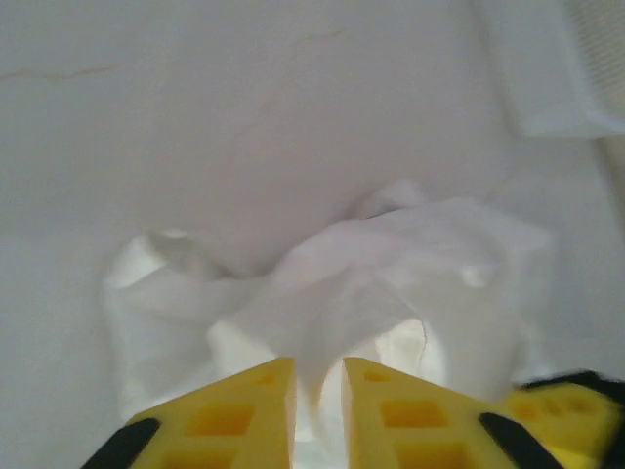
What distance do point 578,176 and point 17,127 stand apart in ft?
2.032

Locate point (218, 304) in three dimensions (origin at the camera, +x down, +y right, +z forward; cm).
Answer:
(5.1, -6.8, 27.6)

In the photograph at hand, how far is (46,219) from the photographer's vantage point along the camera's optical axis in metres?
0.243

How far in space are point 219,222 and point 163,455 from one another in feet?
0.801

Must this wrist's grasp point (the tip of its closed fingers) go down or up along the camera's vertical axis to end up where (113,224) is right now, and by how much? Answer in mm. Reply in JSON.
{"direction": "up", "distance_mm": 41}

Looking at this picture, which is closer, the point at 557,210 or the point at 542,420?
the point at 542,420

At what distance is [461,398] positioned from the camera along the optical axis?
0.070 m

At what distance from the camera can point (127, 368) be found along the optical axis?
0.797ft

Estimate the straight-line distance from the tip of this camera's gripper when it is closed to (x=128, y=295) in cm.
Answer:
20.2

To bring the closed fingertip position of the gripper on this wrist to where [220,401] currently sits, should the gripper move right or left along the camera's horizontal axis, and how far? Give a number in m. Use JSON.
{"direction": "left", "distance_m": 0.019}

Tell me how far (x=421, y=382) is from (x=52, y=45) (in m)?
0.326

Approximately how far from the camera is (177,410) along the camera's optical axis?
0.220 ft

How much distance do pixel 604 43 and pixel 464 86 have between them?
0.282 m

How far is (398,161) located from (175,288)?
243mm

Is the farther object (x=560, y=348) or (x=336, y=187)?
(x=560, y=348)

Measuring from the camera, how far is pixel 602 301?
1.570 feet

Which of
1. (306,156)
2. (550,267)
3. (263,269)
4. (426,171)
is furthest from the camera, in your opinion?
(550,267)

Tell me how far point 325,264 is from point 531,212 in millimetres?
344

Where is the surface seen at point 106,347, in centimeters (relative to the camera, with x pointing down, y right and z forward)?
(7.2, -13.0, 24.1)

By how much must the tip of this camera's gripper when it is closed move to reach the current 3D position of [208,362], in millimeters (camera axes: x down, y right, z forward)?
(54, -74, 171)

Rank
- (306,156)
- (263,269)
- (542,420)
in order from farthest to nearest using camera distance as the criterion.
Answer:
1. (306,156)
2. (263,269)
3. (542,420)

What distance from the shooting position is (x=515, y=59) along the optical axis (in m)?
0.457

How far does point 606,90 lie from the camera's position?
55.6 centimetres

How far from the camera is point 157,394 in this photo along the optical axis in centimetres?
24.7

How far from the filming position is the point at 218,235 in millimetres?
288

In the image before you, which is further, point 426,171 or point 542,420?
point 426,171

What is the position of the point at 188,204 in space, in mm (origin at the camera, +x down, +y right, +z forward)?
(-22, -92, 284)
